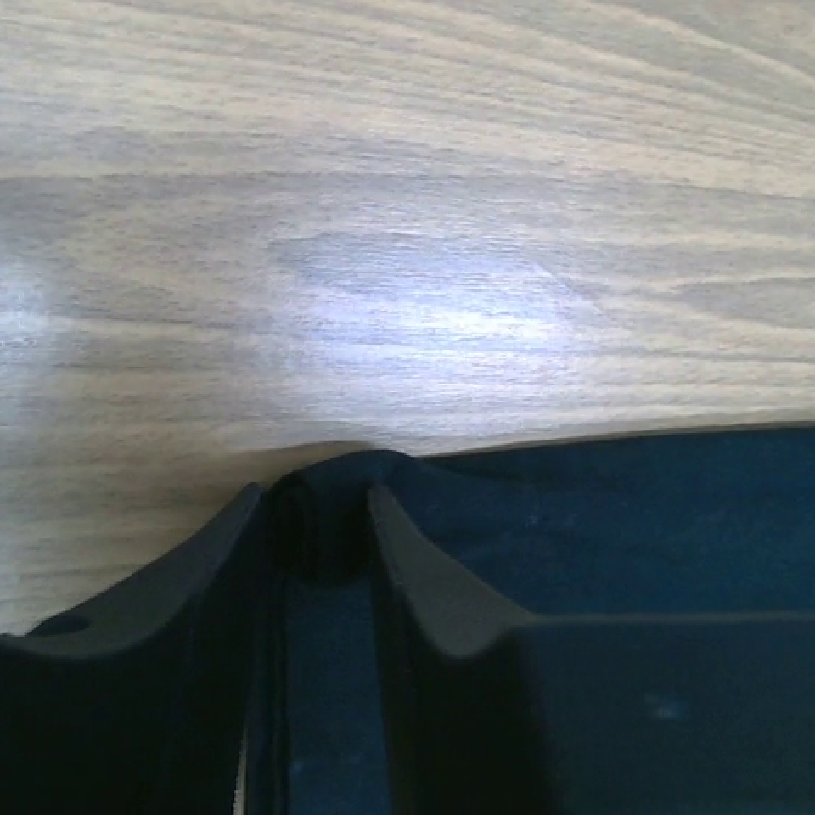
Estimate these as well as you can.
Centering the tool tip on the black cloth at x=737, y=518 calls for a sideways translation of 13 centimeters to the right.
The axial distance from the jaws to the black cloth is 2 centimeters.
